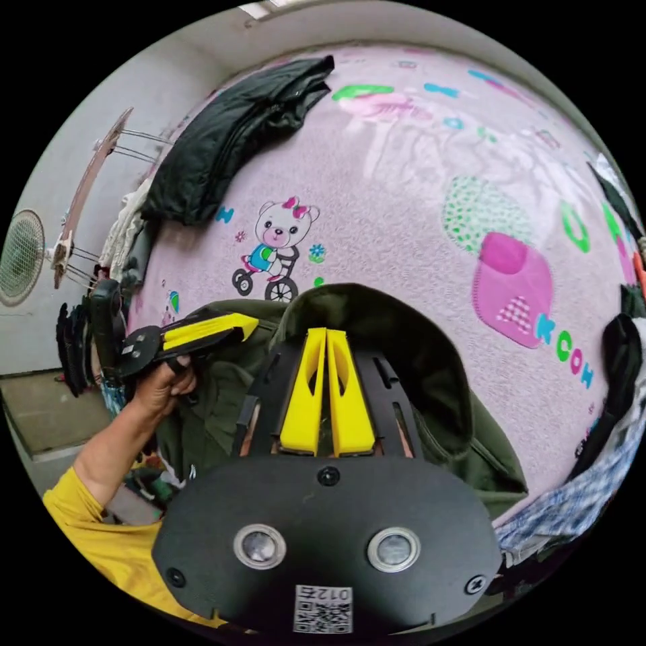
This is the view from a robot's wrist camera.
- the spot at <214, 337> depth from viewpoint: 17.4 cm
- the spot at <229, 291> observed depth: 25.4 cm
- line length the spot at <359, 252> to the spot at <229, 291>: 19.1 cm
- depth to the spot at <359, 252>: 19.2 cm
